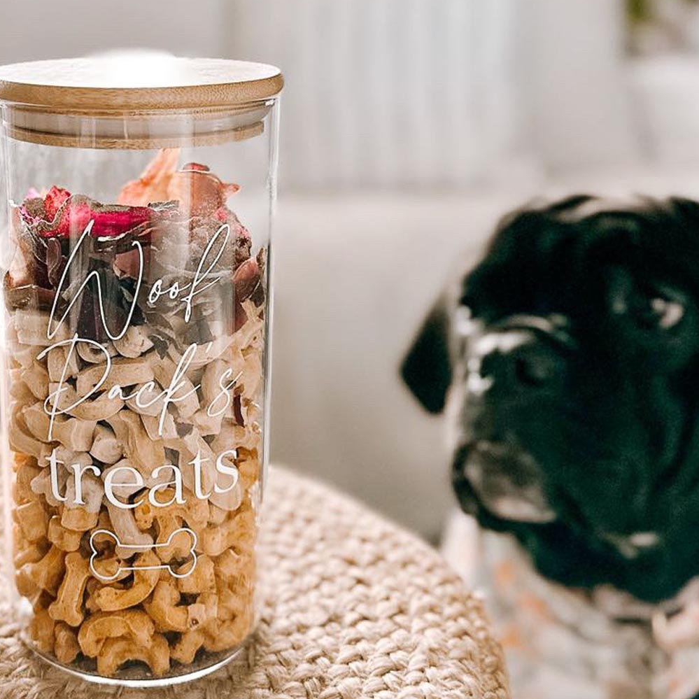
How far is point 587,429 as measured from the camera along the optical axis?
1.01m

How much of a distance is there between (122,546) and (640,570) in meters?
0.69

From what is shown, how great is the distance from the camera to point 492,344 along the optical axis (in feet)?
3.21

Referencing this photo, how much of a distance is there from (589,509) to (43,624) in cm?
60

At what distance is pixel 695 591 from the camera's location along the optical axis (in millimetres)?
1080

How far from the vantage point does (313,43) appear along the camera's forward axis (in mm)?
1557

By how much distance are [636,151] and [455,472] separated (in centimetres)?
99

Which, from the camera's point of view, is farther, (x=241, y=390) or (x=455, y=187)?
(x=455, y=187)

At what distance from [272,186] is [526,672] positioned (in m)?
0.76

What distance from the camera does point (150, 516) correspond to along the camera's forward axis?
1.77ft

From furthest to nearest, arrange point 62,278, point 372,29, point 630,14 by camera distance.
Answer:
point 630,14 > point 372,29 > point 62,278

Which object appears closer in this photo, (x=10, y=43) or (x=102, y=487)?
(x=102, y=487)

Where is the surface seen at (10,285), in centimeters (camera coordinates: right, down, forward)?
(-18, -3, 54)

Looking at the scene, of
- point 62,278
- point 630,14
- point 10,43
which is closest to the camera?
point 62,278

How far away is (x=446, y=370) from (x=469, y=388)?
11 centimetres

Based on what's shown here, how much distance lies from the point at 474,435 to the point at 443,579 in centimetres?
34

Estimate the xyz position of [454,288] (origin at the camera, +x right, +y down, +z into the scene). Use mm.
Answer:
(112, -65, 1098)

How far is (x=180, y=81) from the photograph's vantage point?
19.5 inches

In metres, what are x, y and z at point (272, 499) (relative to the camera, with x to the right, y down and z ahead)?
(-0.06, 0.12, 0.80)

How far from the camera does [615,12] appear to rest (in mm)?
1719

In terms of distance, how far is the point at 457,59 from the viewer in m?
1.59

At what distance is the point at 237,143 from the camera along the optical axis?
54cm

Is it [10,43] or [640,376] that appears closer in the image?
[640,376]
